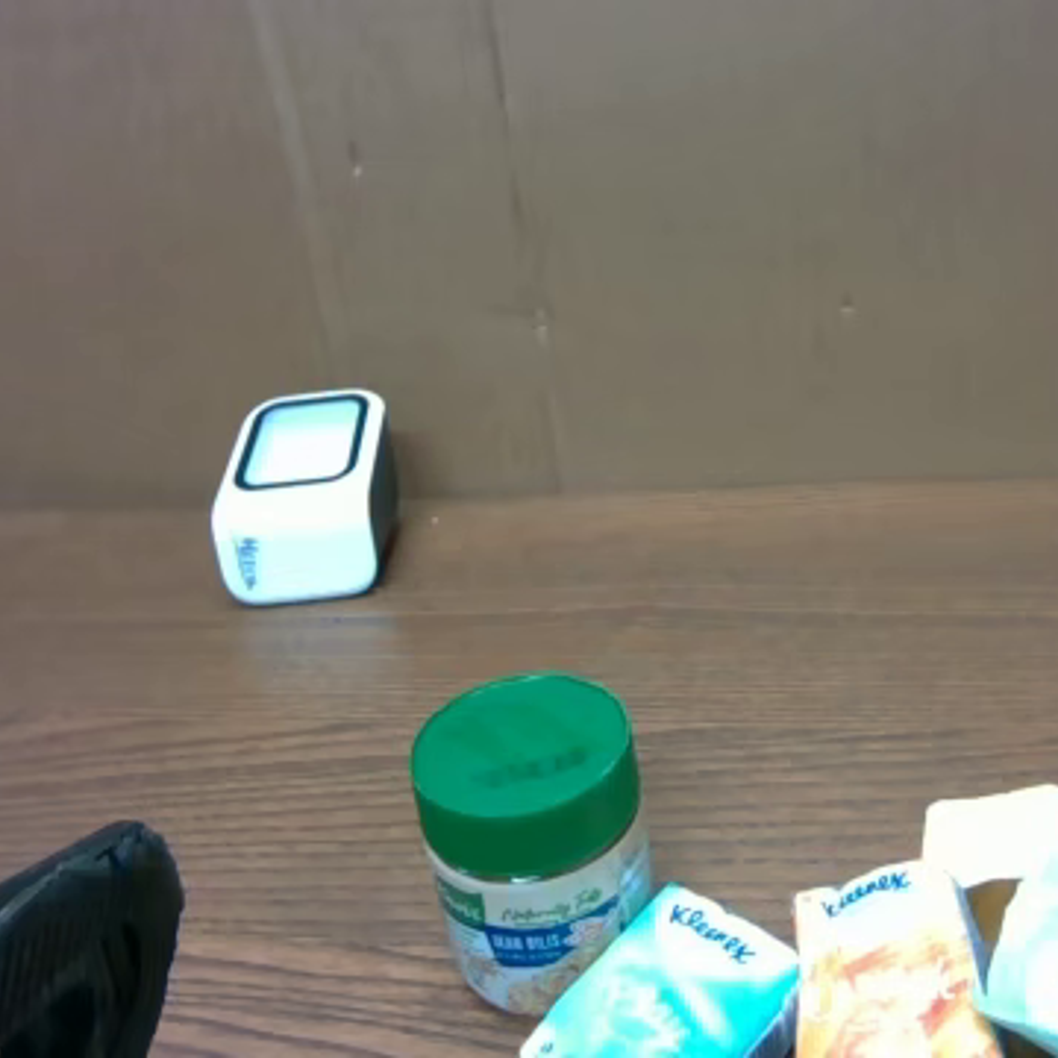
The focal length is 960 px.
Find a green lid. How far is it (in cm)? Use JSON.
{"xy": [521, 762], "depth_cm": 26.8}
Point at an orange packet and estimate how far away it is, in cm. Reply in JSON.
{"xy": [880, 927], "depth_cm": 27.0}
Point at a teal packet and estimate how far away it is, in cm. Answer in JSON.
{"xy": [686, 994], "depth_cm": 25.8}
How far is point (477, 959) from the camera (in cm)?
27.9
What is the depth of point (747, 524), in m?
0.584
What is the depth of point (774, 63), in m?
0.518
